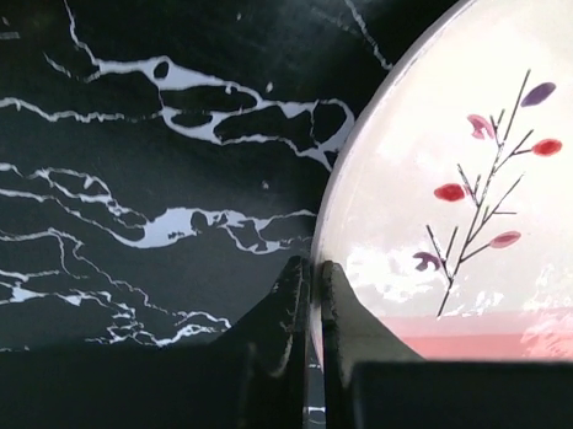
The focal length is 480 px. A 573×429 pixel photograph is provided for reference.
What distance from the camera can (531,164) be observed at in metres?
0.16

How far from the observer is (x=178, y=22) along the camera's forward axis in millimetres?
162

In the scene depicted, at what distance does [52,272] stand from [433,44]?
6.86 inches

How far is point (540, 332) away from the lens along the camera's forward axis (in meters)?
0.20

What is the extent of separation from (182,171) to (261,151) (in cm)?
3.1

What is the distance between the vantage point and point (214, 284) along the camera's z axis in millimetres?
217

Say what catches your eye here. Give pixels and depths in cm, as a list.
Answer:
- plate (521, 155): 16.0 cm

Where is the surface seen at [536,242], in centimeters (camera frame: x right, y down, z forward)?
(9.9, 1.1, 18.1)

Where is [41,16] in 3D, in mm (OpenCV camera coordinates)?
(-78, -64, 159)

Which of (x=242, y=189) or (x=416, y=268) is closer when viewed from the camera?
(x=416, y=268)

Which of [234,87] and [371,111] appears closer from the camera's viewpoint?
[371,111]

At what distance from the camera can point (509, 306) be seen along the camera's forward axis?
0.629ft

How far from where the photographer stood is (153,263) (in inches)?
8.22

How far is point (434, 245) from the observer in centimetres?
16.5

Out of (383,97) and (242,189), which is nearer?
(383,97)

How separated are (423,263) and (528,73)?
7.2 cm

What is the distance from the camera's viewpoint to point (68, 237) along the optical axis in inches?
7.87

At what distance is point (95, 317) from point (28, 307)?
2.7 cm
